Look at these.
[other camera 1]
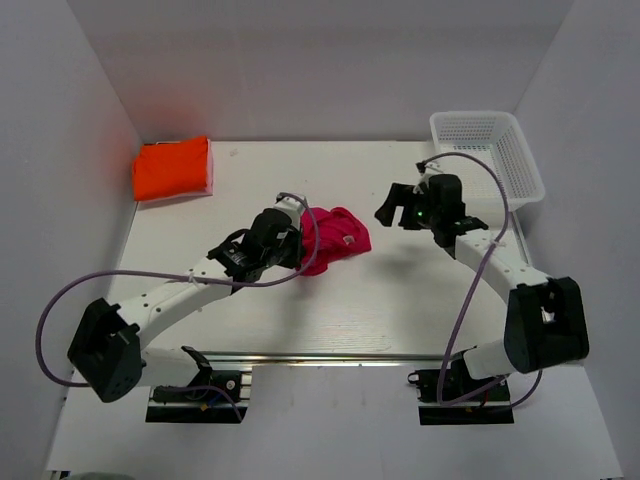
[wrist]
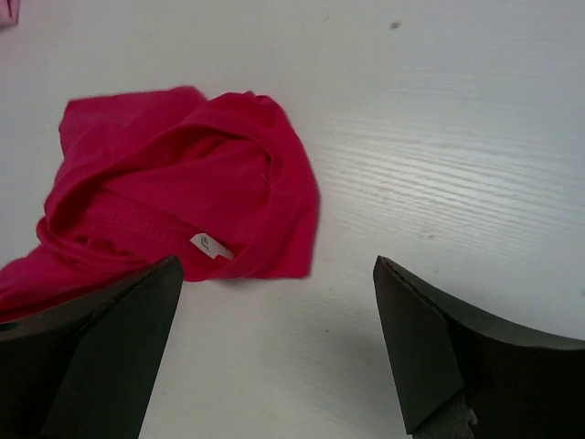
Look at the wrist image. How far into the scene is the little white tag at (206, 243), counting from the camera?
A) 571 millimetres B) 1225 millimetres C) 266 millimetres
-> C)
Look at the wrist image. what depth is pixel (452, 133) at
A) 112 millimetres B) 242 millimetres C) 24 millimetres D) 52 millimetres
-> B)
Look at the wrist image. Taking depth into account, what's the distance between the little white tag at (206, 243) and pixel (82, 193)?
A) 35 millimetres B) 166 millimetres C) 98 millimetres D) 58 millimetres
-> C)
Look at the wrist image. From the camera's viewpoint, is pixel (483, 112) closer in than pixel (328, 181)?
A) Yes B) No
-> A)
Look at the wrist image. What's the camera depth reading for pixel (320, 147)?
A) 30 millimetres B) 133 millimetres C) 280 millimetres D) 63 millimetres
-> C)
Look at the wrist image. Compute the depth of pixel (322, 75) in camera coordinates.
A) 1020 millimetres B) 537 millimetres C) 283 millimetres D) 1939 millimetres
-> C)
